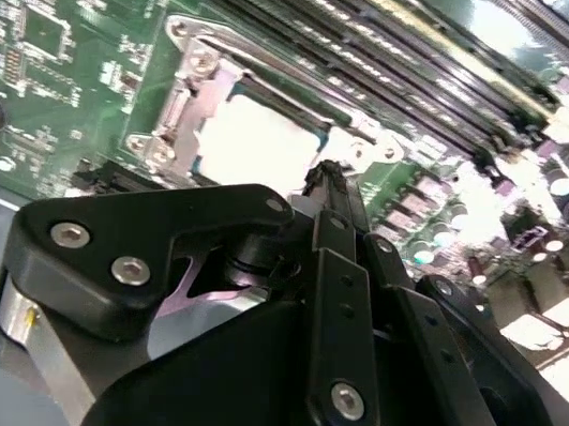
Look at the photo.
**Is the spot at pixel (14, 338) further back in the scene than the spot at pixel (387, 165)?**
No.

**Which has the larger distance to the camera, the spot at pixel (166, 165) or the spot at pixel (550, 423)?**
The spot at pixel (166, 165).

**Please tell me the depth of the spot at pixel (392, 217) as seen from the camera. Roughly is fine. Write numbers in words.**
Nineteen centimetres.

**Need depth of the cpu seen at (255, 143) from the camera. Roughly is fine. Write numbers in words.**
Seventeen centimetres.

